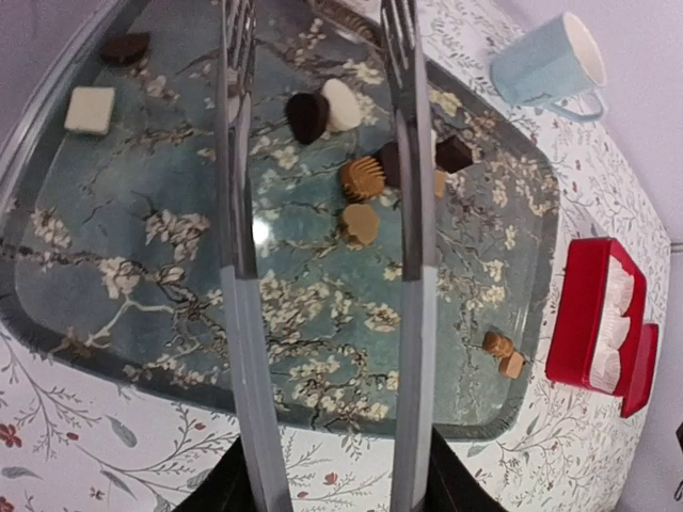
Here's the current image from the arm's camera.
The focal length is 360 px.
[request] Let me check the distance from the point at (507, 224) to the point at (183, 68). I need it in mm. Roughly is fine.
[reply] 309
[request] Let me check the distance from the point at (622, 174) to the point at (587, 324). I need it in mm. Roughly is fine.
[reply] 371
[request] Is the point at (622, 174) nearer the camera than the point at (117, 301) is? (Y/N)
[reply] N
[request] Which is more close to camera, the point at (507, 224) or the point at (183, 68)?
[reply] point at (183, 68)
